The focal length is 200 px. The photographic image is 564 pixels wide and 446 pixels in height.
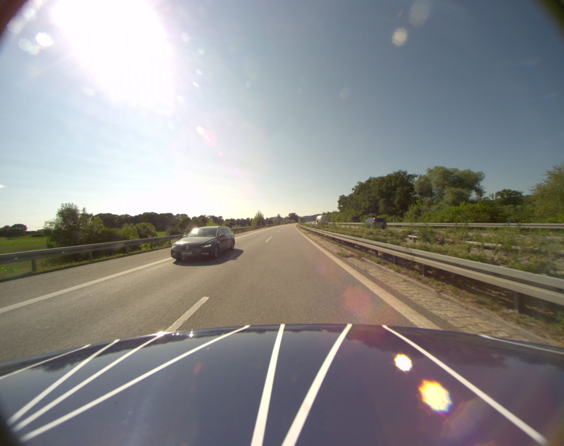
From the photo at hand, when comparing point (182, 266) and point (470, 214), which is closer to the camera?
point (182, 266)

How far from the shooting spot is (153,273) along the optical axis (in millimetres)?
6948

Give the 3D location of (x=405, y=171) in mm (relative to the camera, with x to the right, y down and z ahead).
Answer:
(32929, -14369, 53315)

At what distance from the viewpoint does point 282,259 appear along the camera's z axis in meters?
8.91

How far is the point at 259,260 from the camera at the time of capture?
8875 mm

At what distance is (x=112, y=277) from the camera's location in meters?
6.51

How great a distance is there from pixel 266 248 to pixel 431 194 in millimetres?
48781

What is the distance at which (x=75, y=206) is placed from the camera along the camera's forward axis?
28409 millimetres

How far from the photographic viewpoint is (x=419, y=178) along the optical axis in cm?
5144

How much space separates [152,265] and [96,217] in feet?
121

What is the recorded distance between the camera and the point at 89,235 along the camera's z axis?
29.1 meters

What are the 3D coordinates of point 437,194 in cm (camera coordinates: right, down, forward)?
(3632, -713, 4659)

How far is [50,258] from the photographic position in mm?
7316

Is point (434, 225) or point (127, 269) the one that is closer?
point (127, 269)

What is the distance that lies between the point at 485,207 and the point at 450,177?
93.9 ft

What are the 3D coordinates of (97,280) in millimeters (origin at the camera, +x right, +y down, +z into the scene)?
(-5817, 1724, 6214)

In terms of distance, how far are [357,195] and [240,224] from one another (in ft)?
135

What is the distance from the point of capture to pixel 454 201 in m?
38.8

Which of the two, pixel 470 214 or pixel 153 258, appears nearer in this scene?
pixel 153 258

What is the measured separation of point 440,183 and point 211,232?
5091 cm

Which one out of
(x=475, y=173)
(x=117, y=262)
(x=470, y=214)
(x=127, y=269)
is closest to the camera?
(x=127, y=269)

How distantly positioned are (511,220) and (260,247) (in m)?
26.3

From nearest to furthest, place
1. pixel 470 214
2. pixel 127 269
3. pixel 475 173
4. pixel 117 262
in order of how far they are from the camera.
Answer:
1. pixel 127 269
2. pixel 117 262
3. pixel 470 214
4. pixel 475 173
